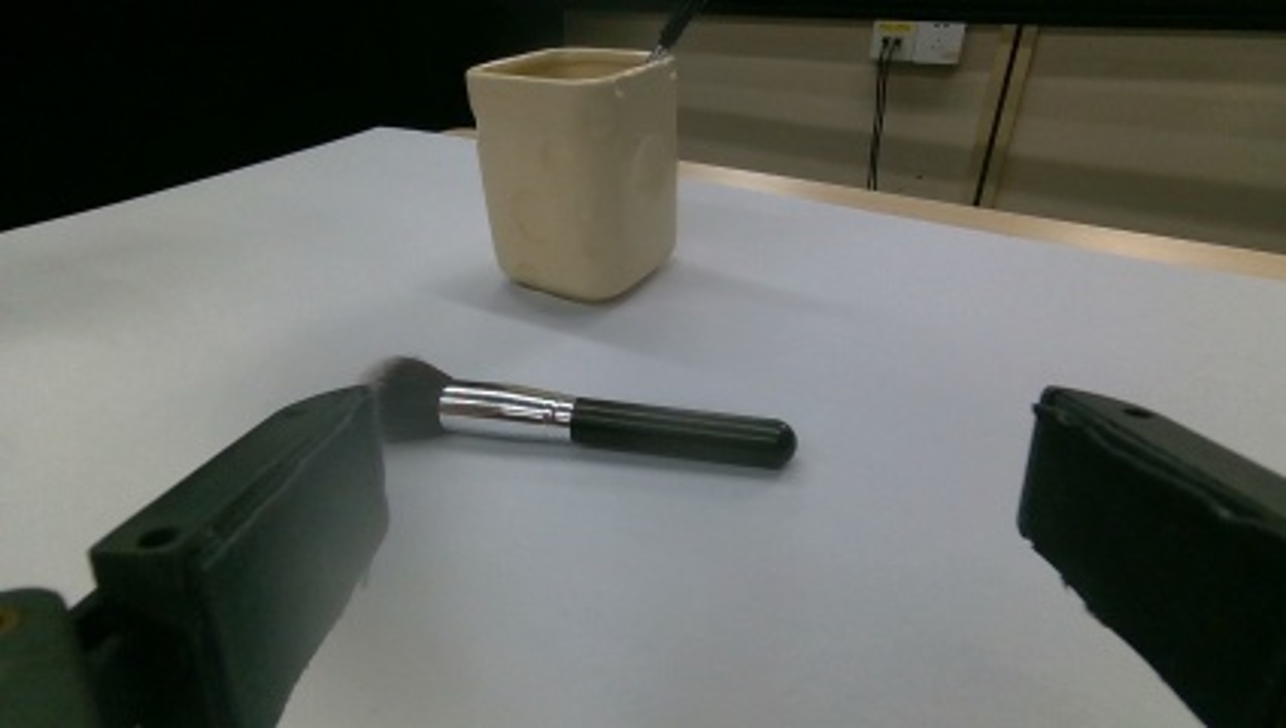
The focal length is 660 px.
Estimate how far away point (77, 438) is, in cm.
26.3
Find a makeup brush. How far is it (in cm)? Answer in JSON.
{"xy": [432, 401], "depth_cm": 25.0}
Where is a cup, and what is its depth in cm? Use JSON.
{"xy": [574, 104], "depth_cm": 28.1}
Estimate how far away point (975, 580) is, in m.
0.194
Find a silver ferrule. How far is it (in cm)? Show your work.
Location: (501, 411)
Edges: (440, 404), (567, 416)
Size in pixels = √((567 − 440)² + (416 − 404)²) = 128 px
Actual size ≈ 4.9 cm
Depth = focal length × actual size ÷ size in pixels = 660 × 4.9 ÷ 128 = 25.3 cm
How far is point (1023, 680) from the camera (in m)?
0.168
